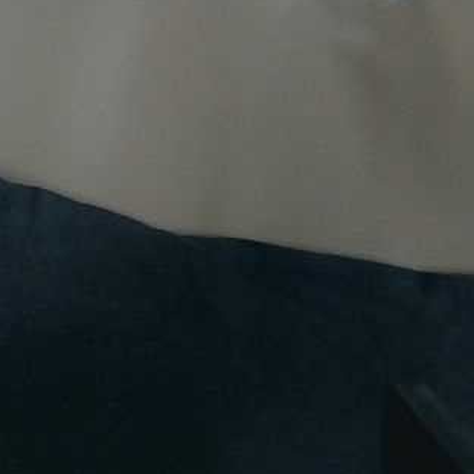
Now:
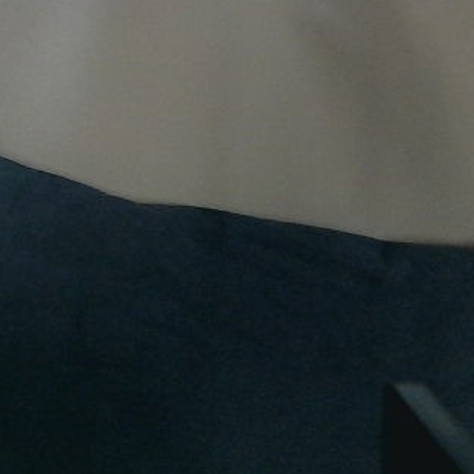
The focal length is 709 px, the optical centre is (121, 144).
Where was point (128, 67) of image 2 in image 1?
[171, 98]
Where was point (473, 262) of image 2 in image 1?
out of view
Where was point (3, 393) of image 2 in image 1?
[52, 429]
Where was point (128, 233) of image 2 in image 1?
[172, 267]
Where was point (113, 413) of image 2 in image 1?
[159, 449]
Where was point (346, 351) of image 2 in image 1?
[386, 385]
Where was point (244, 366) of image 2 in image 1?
[286, 401]
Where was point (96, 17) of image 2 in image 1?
[139, 47]
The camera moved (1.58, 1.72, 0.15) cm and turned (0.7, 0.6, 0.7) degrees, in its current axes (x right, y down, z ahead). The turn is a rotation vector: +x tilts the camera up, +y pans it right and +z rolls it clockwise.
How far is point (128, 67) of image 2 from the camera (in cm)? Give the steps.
Same point in image 1: (171, 98)
Lens distortion: small
Corrected for the turn = (171, 98) rotated by (-0.7, -0.6, -0.7) degrees = (163, 106)
Parallax in y = 106 - 67 = 39 px
Pixels from centre = 106 - 144 = -38 px
Depth = (focal length × move down - pixels from centre × move ahead) / parallax = (709 × 1.72 - (-38) × 0.15) / 39 = (1219.48 - (-5.7)) / 39 = 1225.18 / 39 = 31.4 cm
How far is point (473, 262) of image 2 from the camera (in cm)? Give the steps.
Same point in image 1: out of view, so can't triangulate
Estimated depth ≈ 33.5 cm
